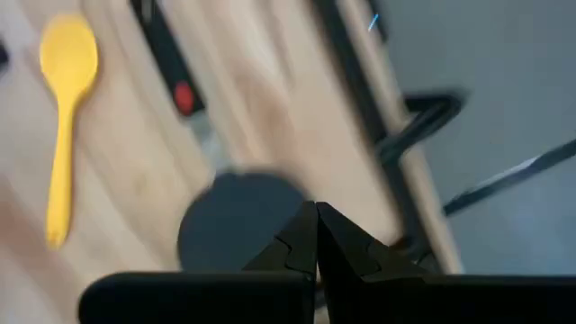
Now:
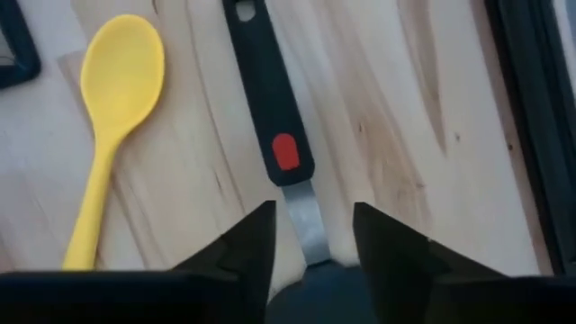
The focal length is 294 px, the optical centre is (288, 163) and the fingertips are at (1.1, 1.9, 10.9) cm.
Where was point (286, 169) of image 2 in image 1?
[188, 106]
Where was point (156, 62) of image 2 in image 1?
[91, 45]
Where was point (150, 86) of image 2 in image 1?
[89, 60]
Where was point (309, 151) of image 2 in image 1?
[200, 92]
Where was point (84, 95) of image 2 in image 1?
[44, 70]
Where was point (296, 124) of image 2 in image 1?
[190, 76]
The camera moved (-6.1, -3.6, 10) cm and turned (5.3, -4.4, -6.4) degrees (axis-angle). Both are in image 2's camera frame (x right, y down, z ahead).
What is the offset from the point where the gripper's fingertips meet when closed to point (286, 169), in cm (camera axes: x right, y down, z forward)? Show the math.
Same point in image 1: (188, 106)
Lens distortion: small
Without the rotation = (188, 106) rotated by (-5.3, 4.4, 6.4) degrees = (219, 126)
Shift in x = 219 - 286 = -67 px
Pixels from centre = 219 - 288 = -69 px
Depth = (focal length * move right - pixels from centre * move ahead) / shift = (294 * (-6.1) - (-69) * 10) / (-67) = (-1793.4 - (-690)) / (-67) = -1103.4 / (-67) = 16.5 cm
Right of the camera = (x - centre x) * depth / focal length = (286 - 288) * 16.5 / 294 = -0.1 cm
Down from the camera = (y - centre y) * depth / focal length = (169 - 163) * 16.5 / 294 = 0.3 cm
From the fingertips = (right, down, depth) - fingertips = (-0.1, 0.3, 16.5) - (1.1, 1.9, 10.9) = (-1.2, -1.6, 5.6) cm
Between the fingers? no
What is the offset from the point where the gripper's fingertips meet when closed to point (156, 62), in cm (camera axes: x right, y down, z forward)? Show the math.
Same point in image 1: (91, 45)
Lens distortion: small, but the point shifts too little to triangulate reliably
Estimated depth ≈ 15.9 cm
Right of the camera = (x - centre x) * depth / focal length = (156 - 288) * 15.9 / 294 = -7.1 cm
Down from the camera = (y - centre y) * depth / focal length = (62 - 163) * 15.9 / 294 = -5.5 cm
From the fingertips = (right, down, depth) - fingertips = (-7.1, -5.5, 15.9) - (1.1, 1.9, 10.9) = (-8.2, -7.4, 5.0) cm
Between the fingers? no
